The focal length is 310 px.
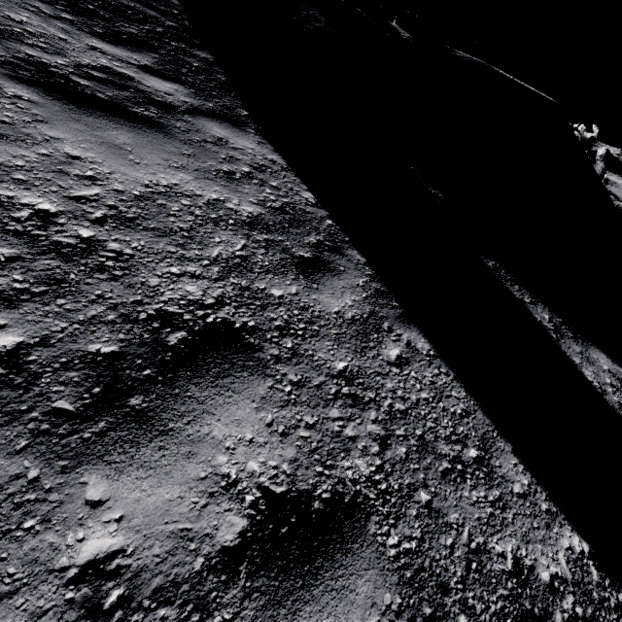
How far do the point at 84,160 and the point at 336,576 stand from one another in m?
3.18

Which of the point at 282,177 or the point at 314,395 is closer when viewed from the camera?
the point at 314,395

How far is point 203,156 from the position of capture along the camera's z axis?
3.33m

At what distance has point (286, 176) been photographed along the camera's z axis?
12.9ft

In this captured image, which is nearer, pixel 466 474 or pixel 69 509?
pixel 69 509

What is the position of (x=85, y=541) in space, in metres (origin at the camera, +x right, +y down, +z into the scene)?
(-0.79, 0.81, 1.09)

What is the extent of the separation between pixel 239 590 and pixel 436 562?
1.00m

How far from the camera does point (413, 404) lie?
2219 millimetres

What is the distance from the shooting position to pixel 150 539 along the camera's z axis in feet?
3.82

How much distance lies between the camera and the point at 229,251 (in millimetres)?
2465

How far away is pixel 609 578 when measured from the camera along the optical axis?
1.97 meters

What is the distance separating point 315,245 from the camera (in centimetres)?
309

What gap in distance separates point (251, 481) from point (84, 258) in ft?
5.23

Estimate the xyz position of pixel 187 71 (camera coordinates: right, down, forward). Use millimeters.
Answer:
(-1978, -3824, 4965)

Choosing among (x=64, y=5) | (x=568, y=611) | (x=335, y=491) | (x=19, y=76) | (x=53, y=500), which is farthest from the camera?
(x=64, y=5)

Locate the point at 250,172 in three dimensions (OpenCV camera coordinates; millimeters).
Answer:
(-695, -1586, 3561)

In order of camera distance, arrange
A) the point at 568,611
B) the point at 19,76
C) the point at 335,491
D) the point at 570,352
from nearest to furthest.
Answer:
the point at 335,491 → the point at 568,611 → the point at 19,76 → the point at 570,352

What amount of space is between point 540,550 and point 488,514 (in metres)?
0.38

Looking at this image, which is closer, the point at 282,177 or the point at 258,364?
the point at 258,364

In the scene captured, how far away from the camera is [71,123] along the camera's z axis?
2.70 meters

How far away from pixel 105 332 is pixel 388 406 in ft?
5.73

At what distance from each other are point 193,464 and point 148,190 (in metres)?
2.18

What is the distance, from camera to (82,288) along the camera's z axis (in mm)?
1717
